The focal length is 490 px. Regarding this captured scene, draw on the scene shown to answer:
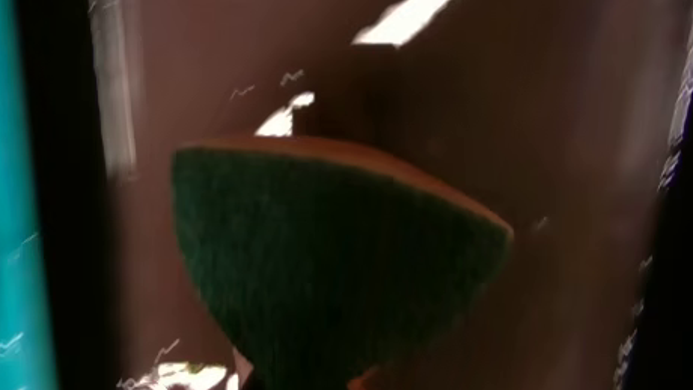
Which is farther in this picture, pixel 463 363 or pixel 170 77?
pixel 463 363

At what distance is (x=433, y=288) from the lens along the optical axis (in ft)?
0.307

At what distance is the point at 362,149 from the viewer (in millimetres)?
153

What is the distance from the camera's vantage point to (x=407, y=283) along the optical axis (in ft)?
0.299

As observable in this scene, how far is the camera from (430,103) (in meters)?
0.151

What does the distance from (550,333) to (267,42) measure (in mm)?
131

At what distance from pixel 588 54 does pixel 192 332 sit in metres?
0.153

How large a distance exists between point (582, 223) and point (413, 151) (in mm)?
57

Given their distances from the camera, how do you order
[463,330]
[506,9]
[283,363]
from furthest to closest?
1. [463,330]
2. [506,9]
3. [283,363]

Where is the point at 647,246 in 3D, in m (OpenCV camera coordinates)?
(0.092, 0.016, 0.160)

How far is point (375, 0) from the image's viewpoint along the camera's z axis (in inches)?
5.69

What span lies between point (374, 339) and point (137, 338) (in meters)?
0.116

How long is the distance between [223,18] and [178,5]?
1.4 cm

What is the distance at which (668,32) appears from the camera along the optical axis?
0.481 feet

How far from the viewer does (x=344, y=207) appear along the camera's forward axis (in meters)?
0.091

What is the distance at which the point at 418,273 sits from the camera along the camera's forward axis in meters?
0.092

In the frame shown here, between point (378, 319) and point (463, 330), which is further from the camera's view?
point (463, 330)

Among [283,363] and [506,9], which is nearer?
[283,363]

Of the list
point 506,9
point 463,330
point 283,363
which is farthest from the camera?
point 463,330

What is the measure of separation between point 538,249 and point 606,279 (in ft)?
0.078

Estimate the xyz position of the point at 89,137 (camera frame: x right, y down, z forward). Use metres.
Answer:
(-0.084, -0.019, 0.151)

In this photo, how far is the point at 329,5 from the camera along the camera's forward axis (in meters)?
0.145

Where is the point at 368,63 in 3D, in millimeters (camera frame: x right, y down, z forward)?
(6, -39, 148)
